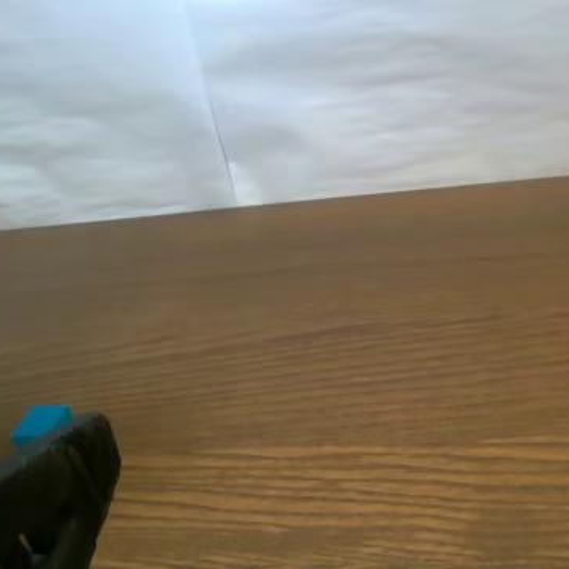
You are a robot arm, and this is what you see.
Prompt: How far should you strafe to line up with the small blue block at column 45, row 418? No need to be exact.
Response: 8 inches to the left.

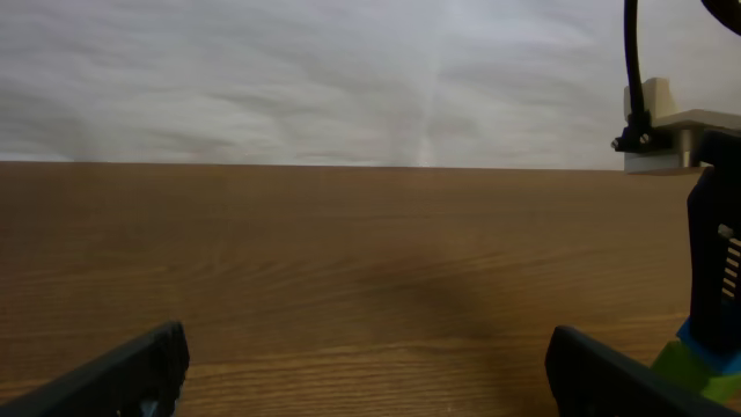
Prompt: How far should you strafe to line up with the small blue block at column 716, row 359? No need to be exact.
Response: 8 inches to the right.

